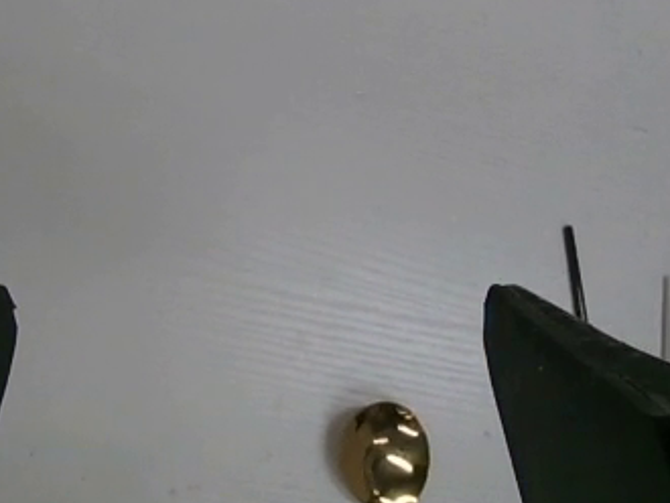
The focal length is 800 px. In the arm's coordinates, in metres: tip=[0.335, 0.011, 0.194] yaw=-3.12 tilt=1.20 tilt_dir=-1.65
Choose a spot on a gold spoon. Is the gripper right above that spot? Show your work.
Gold spoon: pixel (382, 449)
Spot straight below the gripper: (155, 387)
Gap right in the image ~ 0.085 m
Gap up in the image ~ -0.025 m
Image right, in the arm's axes = (cos(yaw), sin(yaw)) = (cos(-3.12), sin(-3.12)) = (-1.000, -0.022)
Image up, in the arm's axes = (-sin(yaw), cos(yaw)) = (0.022, -1.000)
Move = gap right * image right + gap up * image up = 0.085 * (-1.000, -0.022) + (-0.025) * (0.022, -1.000) = (-0.086, 0.023) m
Target = tip + move = (0.335, 0.011) + (-0.086, 0.023) = (0.249, 0.034) m
Distance to move = sqrt((-0.086)**2 + 0.023**2) = 0.089 m
Lined up (within 0.02 m)? 0.089 >= 0.02, so no
